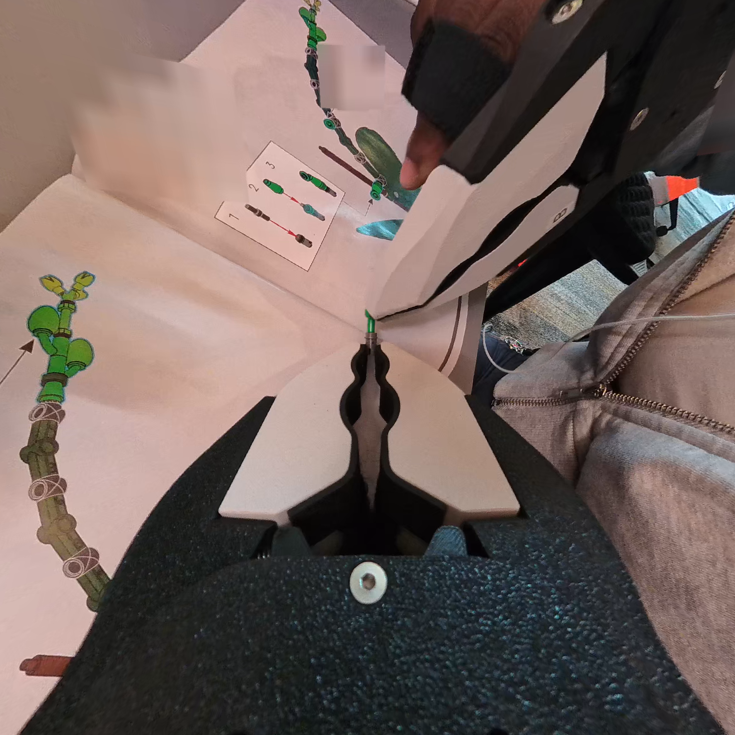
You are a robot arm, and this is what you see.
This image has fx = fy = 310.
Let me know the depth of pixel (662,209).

Approximately 2223 millimeters.

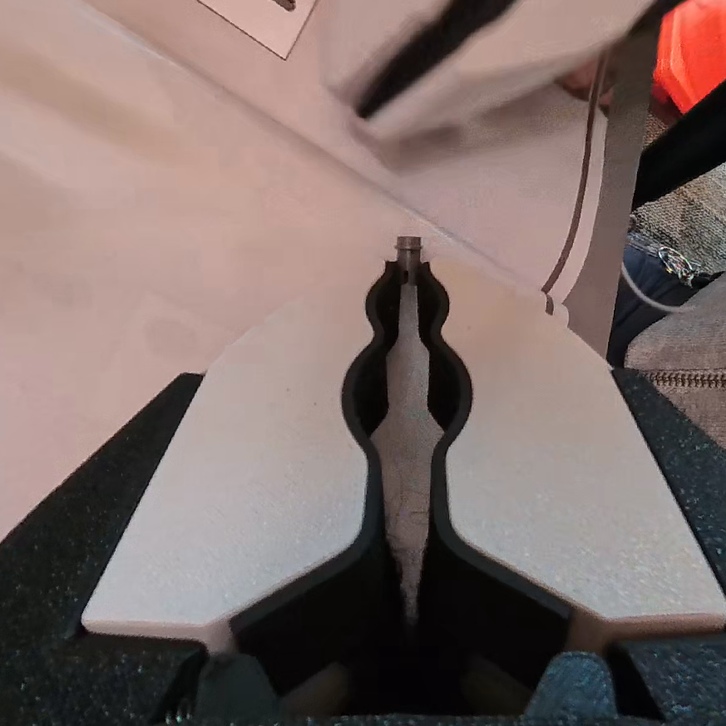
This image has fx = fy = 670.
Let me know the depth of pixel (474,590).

Approximately 72 millimeters.

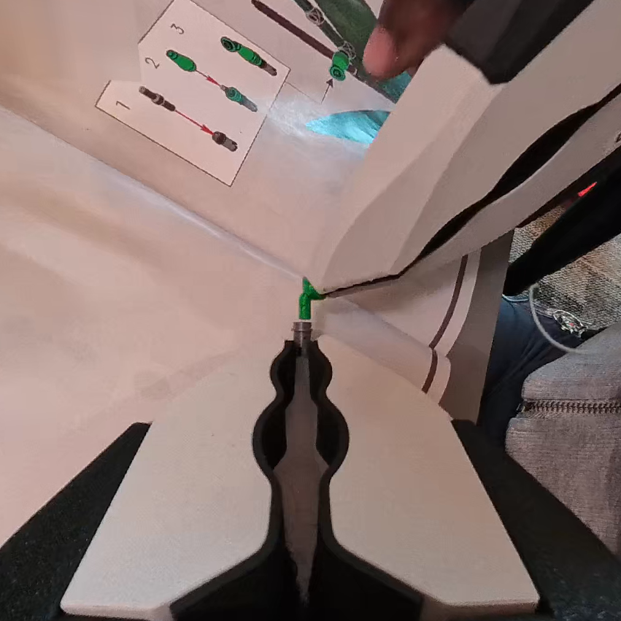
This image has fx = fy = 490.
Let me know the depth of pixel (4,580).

Approximately 62 millimeters.

